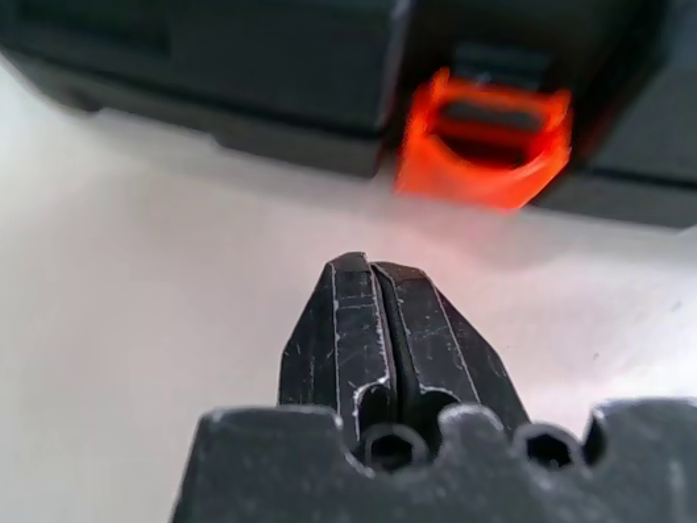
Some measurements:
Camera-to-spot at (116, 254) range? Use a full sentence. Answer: The estimated depth of the spot at (116, 254) from the camera is 0.126 metres.
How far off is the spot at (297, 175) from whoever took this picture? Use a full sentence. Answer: The depth of the spot at (297, 175) is 0.131 metres.
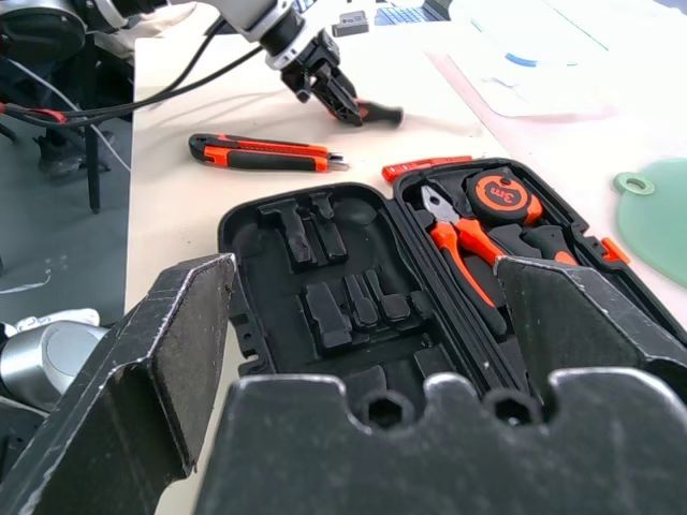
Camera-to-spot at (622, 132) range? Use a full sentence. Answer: The estimated depth of the spot at (622, 132) from the camera is 0.506 metres.
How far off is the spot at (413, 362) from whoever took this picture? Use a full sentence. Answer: The depth of the spot at (413, 362) is 0.276 metres.
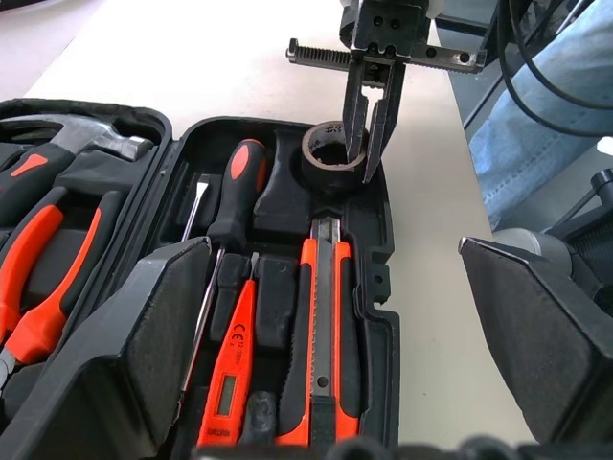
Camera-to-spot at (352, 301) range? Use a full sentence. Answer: The estimated depth of the spot at (352, 301) from the camera is 0.204 metres.
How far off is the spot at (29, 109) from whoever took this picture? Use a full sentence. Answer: The depth of the spot at (29, 109) is 0.272 metres.
